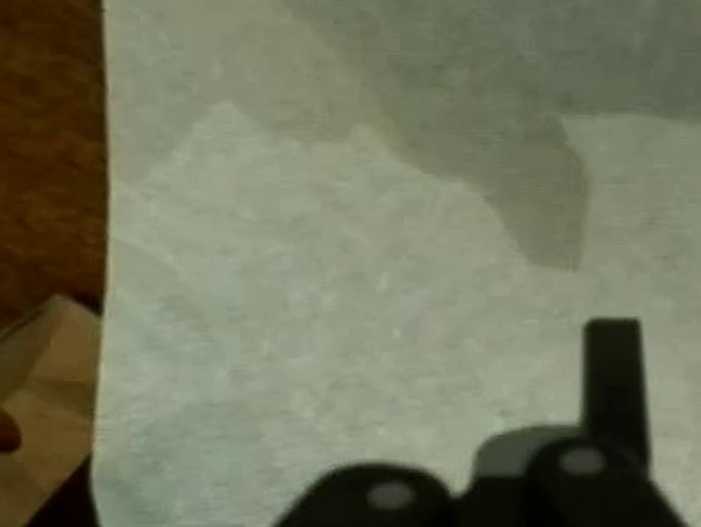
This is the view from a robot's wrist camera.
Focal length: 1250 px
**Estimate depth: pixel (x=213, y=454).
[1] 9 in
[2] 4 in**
1

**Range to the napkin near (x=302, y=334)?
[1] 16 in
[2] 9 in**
2

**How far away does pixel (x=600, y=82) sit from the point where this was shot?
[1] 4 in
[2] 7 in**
2

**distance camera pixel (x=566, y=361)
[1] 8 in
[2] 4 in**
1

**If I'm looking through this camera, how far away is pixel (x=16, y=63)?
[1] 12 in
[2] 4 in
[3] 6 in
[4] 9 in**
4

